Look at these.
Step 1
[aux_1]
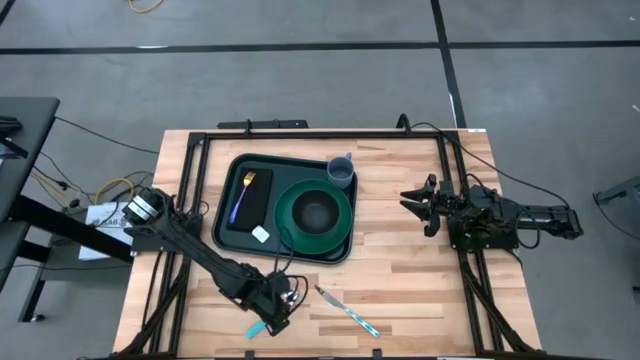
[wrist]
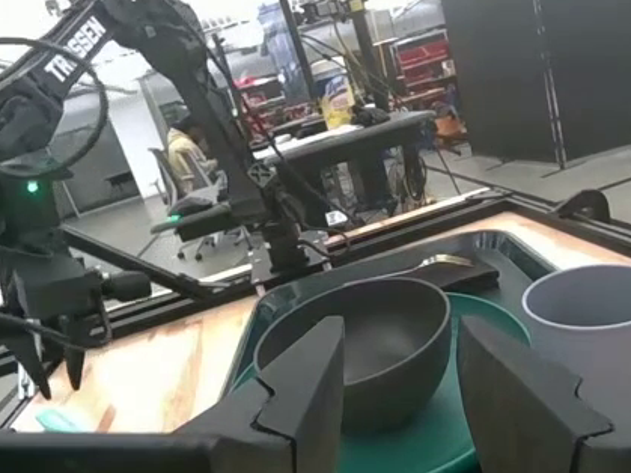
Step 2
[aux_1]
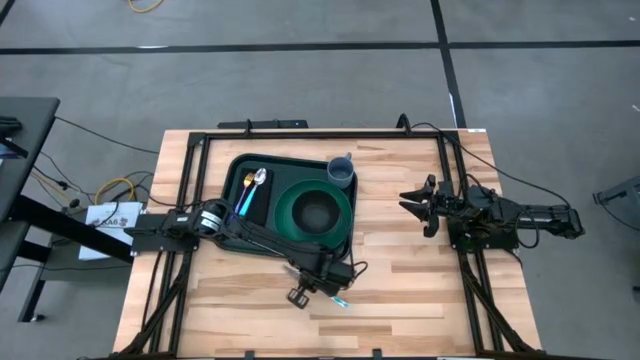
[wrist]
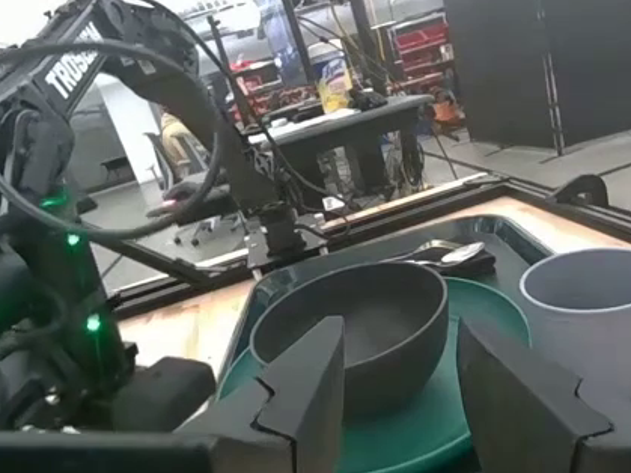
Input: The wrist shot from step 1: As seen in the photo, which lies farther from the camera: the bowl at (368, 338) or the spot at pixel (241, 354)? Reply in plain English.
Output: Probably the spot at pixel (241, 354).
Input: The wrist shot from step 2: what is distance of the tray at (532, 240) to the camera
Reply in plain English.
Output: 540 mm.
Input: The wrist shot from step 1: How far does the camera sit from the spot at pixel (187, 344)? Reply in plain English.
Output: 657 mm or so.
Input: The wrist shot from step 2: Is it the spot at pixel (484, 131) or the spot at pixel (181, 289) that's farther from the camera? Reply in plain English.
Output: The spot at pixel (484, 131).
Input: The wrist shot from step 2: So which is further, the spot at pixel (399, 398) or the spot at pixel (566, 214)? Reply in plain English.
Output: I'd go with the spot at pixel (566, 214).
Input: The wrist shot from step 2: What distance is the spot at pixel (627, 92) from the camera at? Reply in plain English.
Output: Close to 3786 mm.
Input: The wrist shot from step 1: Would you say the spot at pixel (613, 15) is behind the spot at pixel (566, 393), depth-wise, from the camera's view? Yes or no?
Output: Yes
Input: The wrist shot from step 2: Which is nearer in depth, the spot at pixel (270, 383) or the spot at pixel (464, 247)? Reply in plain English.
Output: The spot at pixel (270, 383) sits closer.
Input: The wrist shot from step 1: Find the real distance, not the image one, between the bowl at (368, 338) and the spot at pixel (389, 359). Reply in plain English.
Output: It comes to 30 mm.
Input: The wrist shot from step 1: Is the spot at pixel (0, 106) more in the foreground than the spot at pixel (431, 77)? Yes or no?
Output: Yes
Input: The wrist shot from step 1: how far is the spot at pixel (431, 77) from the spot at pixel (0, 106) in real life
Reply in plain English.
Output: 4603 mm
